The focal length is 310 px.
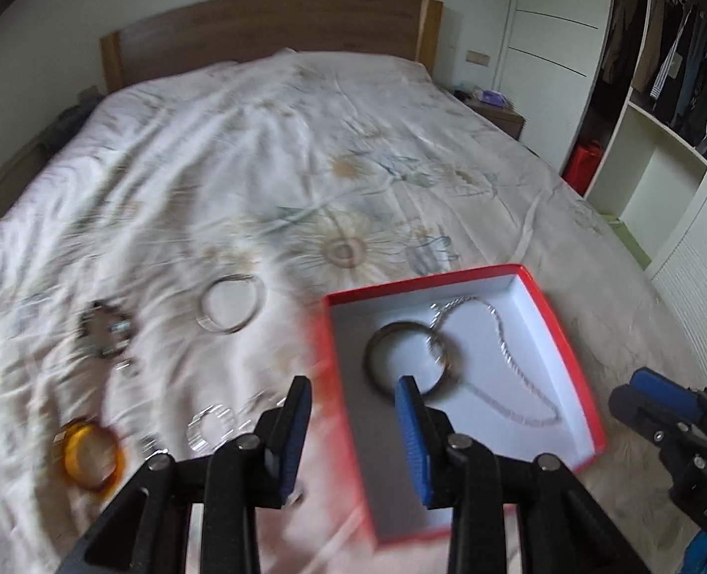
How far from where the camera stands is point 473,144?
61.6 cm

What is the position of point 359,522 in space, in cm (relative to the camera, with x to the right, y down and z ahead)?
(0.4, 17.2, 17.4)

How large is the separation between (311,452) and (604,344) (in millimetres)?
346

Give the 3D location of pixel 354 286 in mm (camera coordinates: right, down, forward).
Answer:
(1, -1, 306)

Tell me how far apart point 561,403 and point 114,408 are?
0.425m

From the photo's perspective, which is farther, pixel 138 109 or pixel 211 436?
pixel 138 109

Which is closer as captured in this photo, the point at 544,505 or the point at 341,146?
the point at 544,505

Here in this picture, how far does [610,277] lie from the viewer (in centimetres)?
33.4

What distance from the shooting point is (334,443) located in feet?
0.692

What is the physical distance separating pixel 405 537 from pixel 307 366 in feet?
0.516

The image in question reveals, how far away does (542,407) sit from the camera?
226 mm

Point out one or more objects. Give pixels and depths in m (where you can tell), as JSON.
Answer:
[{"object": "red box", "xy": [562, 338], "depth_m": 0.229}, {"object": "amber bangle", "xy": [92, 459]}]

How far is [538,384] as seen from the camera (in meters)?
0.241

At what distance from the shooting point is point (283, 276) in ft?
0.981

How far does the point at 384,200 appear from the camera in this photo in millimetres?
408

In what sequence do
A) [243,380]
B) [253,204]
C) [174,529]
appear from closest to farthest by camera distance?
1. [174,529]
2. [243,380]
3. [253,204]

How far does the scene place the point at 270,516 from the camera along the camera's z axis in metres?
0.171

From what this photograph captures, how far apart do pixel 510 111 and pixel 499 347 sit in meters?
1.786
